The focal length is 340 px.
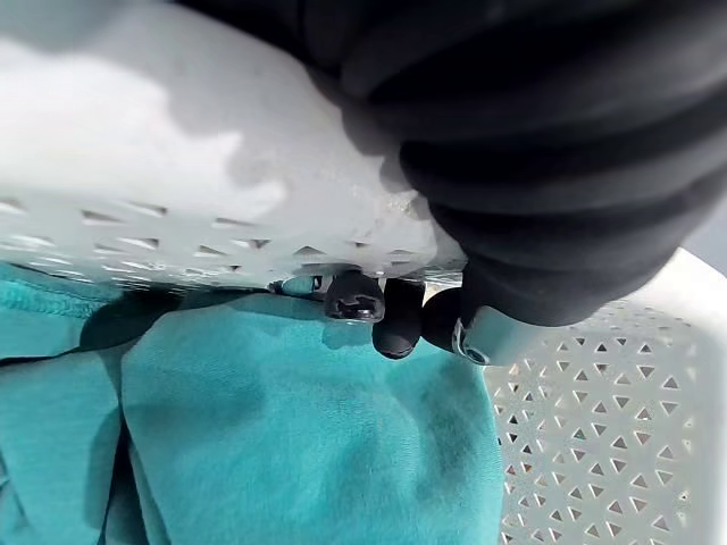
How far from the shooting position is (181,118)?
4.8 centimetres

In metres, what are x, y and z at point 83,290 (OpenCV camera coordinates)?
(-0.099, 0.002, 0.119)

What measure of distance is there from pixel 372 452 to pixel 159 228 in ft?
0.287

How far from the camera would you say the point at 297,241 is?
84 millimetres

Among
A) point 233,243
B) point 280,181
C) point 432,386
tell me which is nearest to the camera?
point 280,181

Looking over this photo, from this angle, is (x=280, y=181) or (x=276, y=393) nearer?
(x=280, y=181)

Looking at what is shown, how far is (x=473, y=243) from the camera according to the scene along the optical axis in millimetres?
66

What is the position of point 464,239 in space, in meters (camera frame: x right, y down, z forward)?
(0.018, -0.009, 0.067)

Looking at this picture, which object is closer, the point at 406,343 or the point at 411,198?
the point at 411,198

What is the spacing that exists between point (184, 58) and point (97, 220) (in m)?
0.050

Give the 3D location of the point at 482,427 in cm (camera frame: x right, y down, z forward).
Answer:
(4.3, 5.6, 13.4)

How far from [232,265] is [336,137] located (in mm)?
57

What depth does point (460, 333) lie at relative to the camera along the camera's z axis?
107 mm

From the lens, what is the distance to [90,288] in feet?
0.395

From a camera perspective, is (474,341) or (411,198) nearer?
(411,198)

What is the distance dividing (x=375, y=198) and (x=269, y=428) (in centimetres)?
7.3

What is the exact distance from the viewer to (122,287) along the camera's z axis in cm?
12.8

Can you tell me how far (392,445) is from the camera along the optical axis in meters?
0.113

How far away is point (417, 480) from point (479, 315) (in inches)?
2.35

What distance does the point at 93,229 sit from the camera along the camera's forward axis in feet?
0.261

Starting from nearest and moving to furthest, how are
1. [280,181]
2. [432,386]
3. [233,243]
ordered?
1. [280,181]
2. [233,243]
3. [432,386]

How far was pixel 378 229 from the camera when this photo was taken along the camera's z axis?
3.16 inches

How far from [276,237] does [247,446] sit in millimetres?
59
